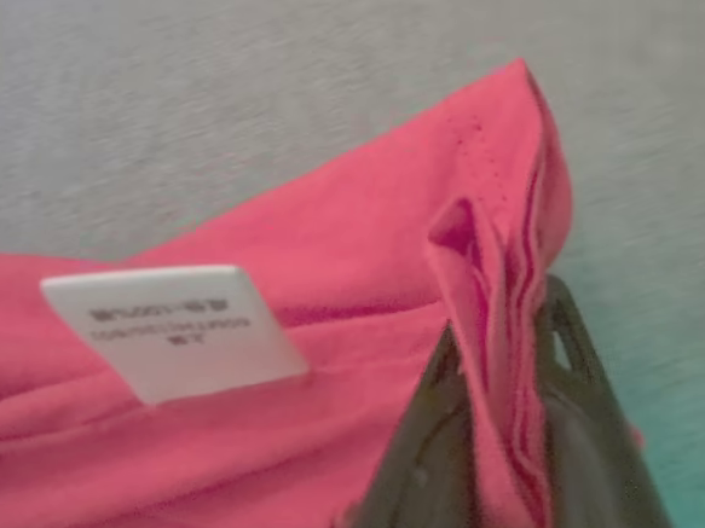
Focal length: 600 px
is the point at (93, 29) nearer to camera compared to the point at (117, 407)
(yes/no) No.
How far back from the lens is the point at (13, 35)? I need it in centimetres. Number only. 25.8
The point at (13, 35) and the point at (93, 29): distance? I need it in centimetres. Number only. 3.4
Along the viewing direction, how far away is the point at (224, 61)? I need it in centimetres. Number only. 21.5
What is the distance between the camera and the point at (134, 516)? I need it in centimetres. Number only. 13.4
